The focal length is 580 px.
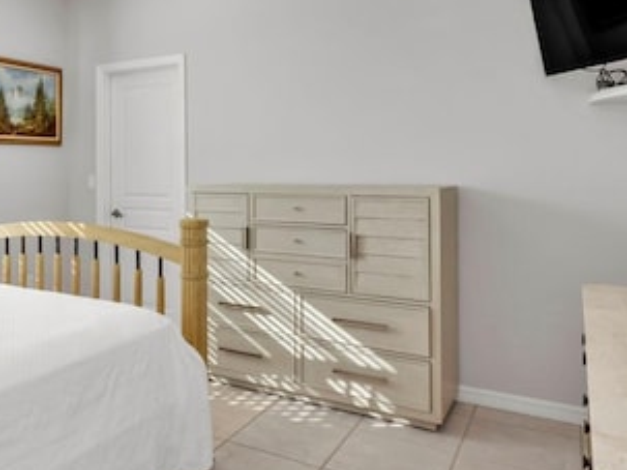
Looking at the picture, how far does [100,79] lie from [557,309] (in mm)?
3329

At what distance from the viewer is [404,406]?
3.12 m

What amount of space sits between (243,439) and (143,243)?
104 cm

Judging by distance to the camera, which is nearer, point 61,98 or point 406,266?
point 406,266

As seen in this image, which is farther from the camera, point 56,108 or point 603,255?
point 56,108

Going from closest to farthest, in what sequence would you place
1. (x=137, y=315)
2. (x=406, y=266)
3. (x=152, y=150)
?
(x=137, y=315) < (x=406, y=266) < (x=152, y=150)

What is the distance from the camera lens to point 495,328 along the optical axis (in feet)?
11.1

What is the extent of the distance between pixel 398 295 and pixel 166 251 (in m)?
1.21

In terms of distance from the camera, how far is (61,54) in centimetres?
420

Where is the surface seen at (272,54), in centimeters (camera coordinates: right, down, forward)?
(-27, -116, 365)

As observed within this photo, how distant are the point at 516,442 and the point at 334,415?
2.69 ft

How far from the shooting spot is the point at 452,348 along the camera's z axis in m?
3.32

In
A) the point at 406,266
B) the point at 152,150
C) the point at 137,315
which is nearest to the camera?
the point at 137,315

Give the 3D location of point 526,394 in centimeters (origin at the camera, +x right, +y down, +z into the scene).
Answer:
(103, 79, 337)

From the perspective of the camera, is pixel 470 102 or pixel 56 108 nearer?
pixel 470 102

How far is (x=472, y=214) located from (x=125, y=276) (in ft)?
7.91

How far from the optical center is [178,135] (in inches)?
157

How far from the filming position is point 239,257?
3.36m

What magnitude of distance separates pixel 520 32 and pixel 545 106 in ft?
1.30

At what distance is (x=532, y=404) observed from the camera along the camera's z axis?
3361mm

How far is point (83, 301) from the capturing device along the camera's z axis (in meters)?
2.27

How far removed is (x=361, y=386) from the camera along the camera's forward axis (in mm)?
3189

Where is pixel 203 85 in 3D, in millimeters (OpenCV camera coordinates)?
(-762, -1035, 3859)
